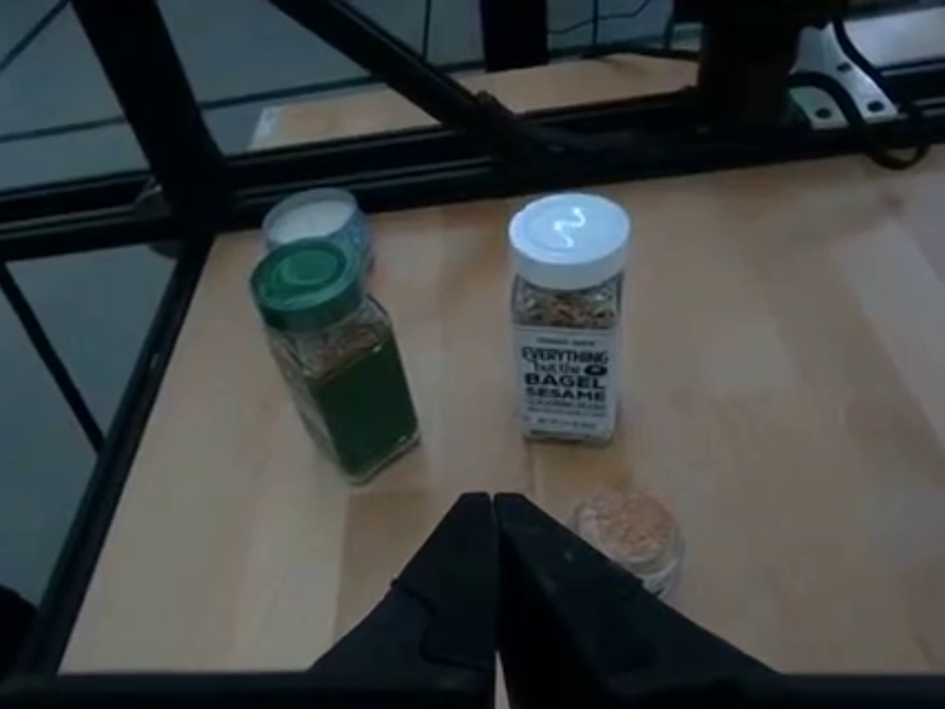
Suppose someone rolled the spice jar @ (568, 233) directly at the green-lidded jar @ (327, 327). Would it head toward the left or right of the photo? left
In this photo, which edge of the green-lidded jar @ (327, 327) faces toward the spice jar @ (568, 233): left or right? right
